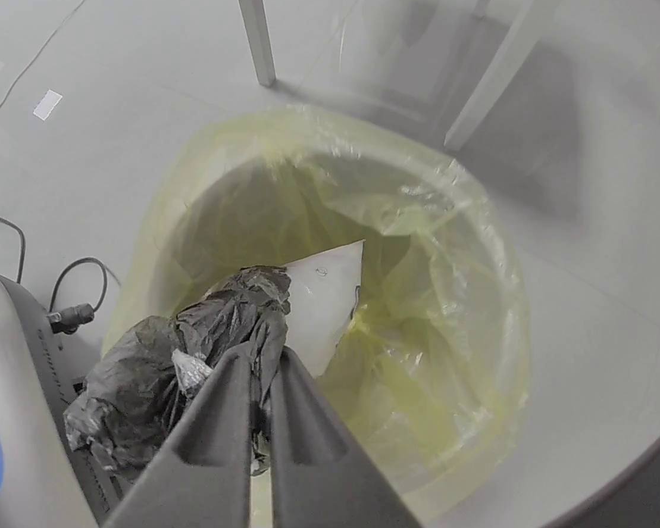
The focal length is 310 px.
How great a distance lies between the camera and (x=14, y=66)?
449 millimetres

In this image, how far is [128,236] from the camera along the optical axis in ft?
1.37

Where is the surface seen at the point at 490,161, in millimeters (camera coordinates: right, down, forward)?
(260, -148, 459)

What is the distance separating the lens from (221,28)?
488mm

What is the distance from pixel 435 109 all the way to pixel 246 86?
33.2cm

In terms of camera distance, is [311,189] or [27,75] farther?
[27,75]

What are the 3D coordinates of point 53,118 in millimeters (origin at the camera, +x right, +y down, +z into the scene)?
(-592, -290, 440)

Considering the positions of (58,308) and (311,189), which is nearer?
(311,189)

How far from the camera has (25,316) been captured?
7.94 inches

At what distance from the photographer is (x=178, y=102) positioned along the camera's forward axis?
1.499ft

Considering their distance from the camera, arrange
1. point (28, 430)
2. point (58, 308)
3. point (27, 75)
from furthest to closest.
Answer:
1. point (27, 75)
2. point (58, 308)
3. point (28, 430)

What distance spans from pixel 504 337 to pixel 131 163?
0.55 m

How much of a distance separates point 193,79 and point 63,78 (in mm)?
372

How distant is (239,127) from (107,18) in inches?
30.42

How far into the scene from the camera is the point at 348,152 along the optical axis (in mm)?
195

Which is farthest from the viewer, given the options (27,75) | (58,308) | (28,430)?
(27,75)

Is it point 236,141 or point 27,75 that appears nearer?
point 236,141

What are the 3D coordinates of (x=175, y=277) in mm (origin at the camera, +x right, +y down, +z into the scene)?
(-97, 12, 183)

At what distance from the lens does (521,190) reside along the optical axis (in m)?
0.45

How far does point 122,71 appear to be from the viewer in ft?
1.52

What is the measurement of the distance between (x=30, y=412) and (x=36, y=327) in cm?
8.7

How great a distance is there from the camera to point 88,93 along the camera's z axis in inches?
17.83

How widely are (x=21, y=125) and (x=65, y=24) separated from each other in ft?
1.21
